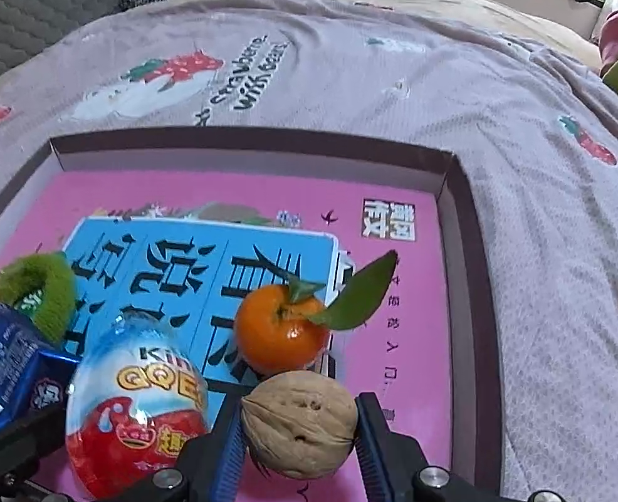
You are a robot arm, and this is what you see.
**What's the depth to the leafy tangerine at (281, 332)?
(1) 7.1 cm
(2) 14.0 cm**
(2) 14.0 cm

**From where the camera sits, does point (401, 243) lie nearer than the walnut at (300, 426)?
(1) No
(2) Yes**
(1) No

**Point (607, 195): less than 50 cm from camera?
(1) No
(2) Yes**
(2) Yes

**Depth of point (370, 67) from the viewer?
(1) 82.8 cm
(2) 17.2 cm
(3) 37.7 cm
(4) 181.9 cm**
(3) 37.7 cm

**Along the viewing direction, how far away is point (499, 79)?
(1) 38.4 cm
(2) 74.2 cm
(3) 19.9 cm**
(1) 38.4 cm

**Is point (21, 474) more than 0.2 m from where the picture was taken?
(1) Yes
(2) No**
(2) No

